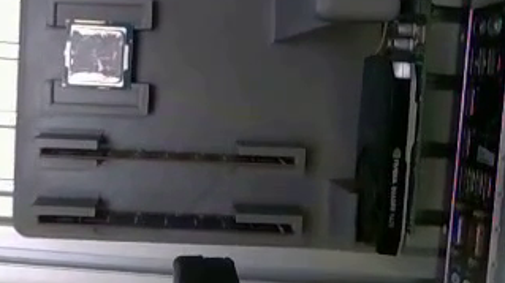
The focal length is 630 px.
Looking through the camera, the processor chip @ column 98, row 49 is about 33.9 cm away.
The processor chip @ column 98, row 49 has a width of 3.5 cm.
